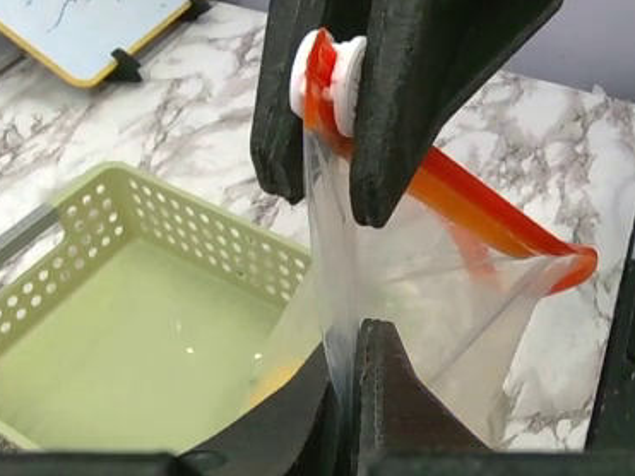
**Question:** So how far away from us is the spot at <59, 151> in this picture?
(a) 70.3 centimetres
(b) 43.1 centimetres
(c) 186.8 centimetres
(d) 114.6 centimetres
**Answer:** a

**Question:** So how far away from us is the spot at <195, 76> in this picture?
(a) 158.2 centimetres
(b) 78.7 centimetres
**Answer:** b

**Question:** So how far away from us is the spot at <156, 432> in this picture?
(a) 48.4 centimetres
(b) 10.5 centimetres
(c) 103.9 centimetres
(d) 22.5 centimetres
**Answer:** a

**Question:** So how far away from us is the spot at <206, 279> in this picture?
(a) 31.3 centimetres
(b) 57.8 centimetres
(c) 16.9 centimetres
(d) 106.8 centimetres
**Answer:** b

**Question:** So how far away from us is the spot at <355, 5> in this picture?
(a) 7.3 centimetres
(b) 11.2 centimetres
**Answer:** b

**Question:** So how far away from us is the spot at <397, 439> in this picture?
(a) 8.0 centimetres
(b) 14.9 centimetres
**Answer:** a

